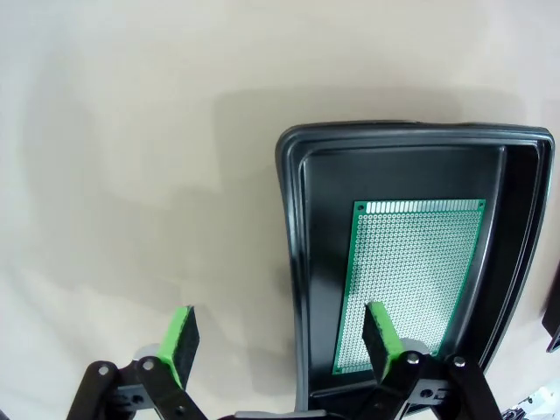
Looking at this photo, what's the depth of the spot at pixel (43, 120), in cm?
11.5 centimetres
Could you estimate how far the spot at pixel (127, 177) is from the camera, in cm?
13.1 centimetres
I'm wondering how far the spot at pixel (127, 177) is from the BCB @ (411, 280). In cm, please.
15.8 centimetres
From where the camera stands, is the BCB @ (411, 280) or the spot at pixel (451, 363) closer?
the spot at pixel (451, 363)
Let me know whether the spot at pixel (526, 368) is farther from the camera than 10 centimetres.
yes
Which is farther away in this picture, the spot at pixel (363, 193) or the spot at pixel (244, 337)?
the spot at pixel (244, 337)
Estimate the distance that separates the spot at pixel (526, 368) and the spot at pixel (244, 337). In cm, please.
32.5 centimetres
